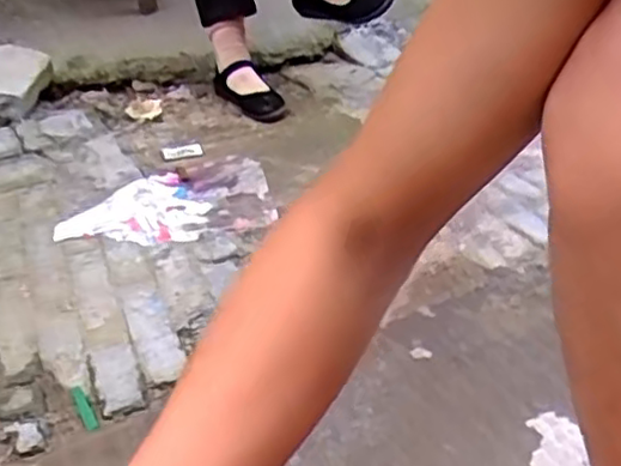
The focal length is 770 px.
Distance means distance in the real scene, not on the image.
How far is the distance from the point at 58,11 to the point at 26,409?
1.631 meters

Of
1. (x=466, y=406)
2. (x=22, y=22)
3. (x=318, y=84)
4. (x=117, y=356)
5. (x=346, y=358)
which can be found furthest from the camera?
(x=22, y=22)

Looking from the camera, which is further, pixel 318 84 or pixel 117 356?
pixel 318 84

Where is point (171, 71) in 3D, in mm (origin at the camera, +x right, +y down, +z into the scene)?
(-320, -373, 1781)

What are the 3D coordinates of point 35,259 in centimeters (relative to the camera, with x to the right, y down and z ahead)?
(-38.6, 3.7, 108.6)

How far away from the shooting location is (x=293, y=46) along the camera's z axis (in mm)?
1855

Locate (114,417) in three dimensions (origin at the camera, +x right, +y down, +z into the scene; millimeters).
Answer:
(-200, 188, 788)

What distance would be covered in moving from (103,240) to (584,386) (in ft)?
2.958

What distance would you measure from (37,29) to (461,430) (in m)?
1.766

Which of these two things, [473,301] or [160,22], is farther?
[160,22]

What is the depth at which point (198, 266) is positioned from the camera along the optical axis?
104.4 centimetres

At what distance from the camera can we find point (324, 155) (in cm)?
140.5

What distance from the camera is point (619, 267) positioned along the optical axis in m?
0.234

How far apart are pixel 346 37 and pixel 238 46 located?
0.282 metres

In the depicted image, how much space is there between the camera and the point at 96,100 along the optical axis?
1.700m

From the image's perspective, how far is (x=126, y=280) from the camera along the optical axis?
3.334ft

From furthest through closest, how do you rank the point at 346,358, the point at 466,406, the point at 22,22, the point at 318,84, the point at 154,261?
the point at 22,22 > the point at 318,84 > the point at 154,261 > the point at 466,406 > the point at 346,358

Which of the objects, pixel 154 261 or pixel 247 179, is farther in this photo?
pixel 247 179

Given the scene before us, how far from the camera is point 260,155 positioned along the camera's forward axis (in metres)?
1.387

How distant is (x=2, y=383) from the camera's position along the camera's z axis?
33.38 inches

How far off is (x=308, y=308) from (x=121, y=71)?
1.546 meters

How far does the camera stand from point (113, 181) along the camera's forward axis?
128.5 cm

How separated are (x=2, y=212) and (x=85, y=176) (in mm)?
145
